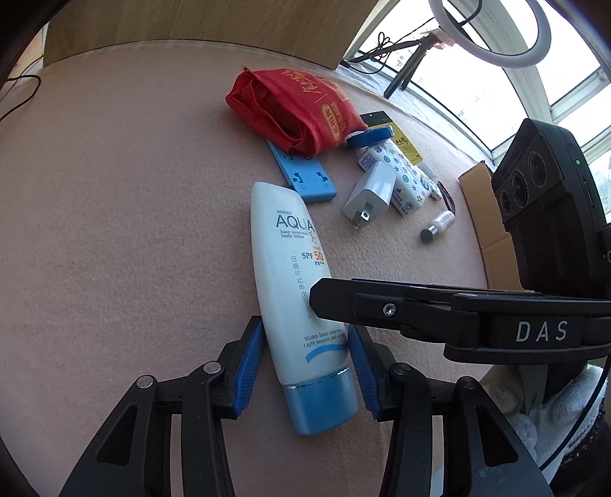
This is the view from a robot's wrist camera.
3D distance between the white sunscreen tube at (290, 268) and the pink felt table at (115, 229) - 0.109 metres
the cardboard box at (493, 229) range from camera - 0.276 metres
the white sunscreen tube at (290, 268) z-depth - 0.115 metres
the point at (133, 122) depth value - 0.128 metres
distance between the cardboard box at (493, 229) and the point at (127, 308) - 0.428 metres
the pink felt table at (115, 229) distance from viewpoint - 0.105 metres
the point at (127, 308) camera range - 0.097 metres
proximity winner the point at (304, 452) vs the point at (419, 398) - The point at (419, 398)
